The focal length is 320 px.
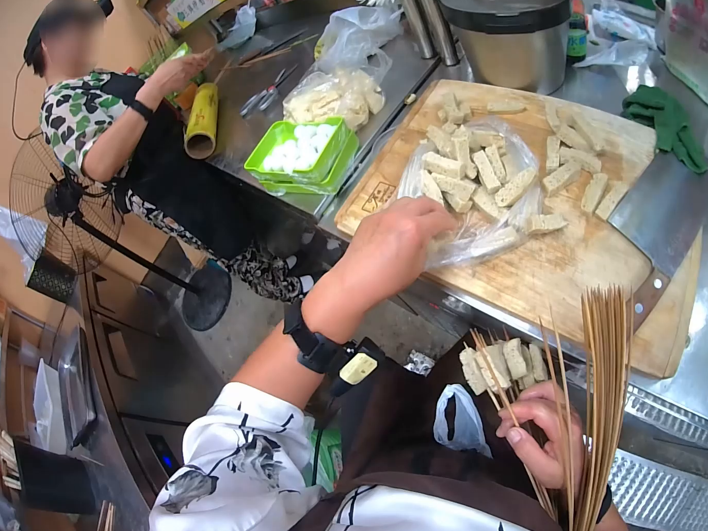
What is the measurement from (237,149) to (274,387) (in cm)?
63.9

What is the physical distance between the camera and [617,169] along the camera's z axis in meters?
0.290

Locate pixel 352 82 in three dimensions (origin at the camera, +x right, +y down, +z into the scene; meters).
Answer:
(-0.006, -0.333, 0.511)

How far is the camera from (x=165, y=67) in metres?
0.513

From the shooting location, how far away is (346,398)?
0.634 m

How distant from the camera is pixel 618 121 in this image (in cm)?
30.2

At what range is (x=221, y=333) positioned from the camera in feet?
5.374

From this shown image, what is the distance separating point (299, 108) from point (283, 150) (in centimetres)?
10.5

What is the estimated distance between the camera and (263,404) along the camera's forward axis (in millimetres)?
283

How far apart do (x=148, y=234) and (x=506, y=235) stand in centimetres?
166.0

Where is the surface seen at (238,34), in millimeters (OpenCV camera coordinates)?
(-593, -1108, 1178)

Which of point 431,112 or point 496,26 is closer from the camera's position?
point 496,26

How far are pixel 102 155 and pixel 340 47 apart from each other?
0.572 metres

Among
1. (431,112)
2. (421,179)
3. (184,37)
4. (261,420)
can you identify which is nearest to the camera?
(261,420)

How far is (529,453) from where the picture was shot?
0.715 feet

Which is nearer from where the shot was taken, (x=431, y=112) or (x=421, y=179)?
(x=421, y=179)

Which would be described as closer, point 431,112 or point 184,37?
point 431,112

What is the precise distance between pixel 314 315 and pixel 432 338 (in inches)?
37.10

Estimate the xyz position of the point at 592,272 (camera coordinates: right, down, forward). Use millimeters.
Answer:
(256, 14, 272)

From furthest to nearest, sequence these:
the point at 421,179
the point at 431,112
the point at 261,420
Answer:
the point at 431,112 > the point at 421,179 > the point at 261,420

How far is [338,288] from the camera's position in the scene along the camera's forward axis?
0.937ft

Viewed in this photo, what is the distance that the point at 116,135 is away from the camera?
476mm

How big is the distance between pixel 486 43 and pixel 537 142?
192 mm
